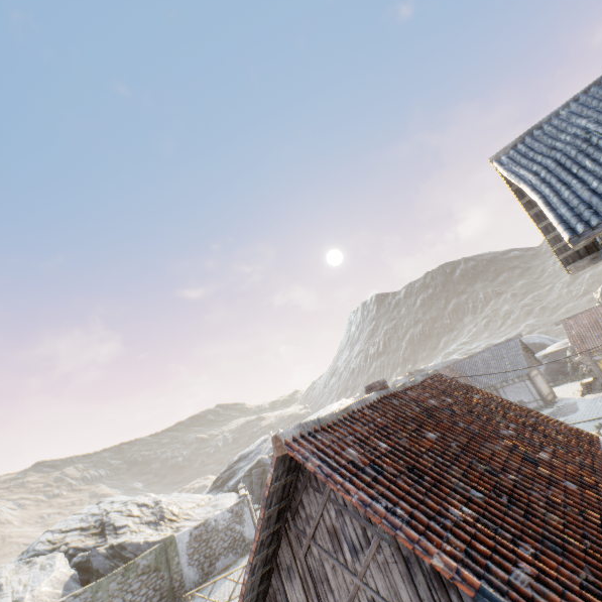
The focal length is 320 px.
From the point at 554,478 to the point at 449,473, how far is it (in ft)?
7.52

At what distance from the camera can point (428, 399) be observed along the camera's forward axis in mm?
8301

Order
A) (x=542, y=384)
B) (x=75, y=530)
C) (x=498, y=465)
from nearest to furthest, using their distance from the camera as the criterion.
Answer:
1. (x=498, y=465)
2. (x=75, y=530)
3. (x=542, y=384)

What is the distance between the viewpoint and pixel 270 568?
6.08 meters

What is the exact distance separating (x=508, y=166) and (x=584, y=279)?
94.2 m

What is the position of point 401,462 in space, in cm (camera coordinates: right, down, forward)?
(165, 264, 528)

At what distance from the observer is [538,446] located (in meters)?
7.09

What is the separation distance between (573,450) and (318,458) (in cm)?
641

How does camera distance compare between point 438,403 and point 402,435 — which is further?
point 438,403

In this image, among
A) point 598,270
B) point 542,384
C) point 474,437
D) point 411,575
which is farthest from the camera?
point 598,270

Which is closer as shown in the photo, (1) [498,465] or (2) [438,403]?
(1) [498,465]

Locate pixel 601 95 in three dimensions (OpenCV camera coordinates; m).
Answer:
(6.02, -4.11, 6.43)

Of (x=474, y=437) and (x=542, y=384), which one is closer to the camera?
(x=474, y=437)

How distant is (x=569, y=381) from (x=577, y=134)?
120 ft

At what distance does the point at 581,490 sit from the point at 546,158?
6233 millimetres

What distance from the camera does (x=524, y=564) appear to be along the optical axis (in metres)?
3.75

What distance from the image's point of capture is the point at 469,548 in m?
3.89

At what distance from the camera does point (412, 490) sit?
4.61 m

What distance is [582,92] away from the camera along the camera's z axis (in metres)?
6.81

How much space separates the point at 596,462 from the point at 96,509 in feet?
116

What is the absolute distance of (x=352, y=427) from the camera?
19.9 feet

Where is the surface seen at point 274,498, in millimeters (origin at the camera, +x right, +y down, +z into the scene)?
(-445, 3369, 5506)

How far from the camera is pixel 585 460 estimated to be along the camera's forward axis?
6877mm
